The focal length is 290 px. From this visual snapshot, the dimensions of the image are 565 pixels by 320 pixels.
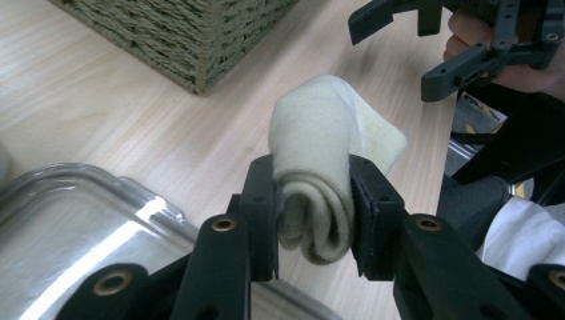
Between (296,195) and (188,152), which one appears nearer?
(296,195)

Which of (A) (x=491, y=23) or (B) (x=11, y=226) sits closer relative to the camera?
(B) (x=11, y=226)

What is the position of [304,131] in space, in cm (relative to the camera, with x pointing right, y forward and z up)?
(0.6, 8.8, 0.9)

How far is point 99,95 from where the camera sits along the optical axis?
7.24 inches

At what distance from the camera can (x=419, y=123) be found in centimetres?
27.6

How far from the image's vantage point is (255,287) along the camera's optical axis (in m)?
0.160

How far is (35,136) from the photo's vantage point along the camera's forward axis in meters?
0.160

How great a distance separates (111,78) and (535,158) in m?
0.521

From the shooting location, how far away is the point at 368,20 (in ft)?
0.759

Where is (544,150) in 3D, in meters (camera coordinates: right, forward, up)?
(0.358, 0.393, 0.014)

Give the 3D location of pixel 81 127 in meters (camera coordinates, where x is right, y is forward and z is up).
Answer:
(-0.120, 0.171, 0.019)

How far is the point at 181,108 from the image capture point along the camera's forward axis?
199mm

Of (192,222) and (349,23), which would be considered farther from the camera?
(349,23)

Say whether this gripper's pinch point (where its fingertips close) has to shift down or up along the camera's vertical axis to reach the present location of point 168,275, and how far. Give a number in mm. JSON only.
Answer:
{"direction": "down", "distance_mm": 17}

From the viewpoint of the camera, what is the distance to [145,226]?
0.157m

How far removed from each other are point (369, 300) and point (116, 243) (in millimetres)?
151

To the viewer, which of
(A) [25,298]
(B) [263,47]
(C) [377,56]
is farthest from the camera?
(C) [377,56]

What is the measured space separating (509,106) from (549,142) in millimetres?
1104

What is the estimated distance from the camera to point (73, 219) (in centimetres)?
14.7

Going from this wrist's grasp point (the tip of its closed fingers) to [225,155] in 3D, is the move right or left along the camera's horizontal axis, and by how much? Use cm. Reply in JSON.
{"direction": "left", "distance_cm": 4.8}

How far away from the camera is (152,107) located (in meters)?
0.192

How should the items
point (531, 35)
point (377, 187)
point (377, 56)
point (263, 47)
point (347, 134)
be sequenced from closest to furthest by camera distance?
1. point (377, 187)
2. point (347, 134)
3. point (531, 35)
4. point (263, 47)
5. point (377, 56)

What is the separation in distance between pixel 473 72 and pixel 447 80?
19 mm

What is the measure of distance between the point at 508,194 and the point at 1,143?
0.454m

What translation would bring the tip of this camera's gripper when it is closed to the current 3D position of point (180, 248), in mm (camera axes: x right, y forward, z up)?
(-66, 44, -41)

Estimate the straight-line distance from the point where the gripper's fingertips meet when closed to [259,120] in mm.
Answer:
112

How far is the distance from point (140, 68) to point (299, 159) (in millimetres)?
174
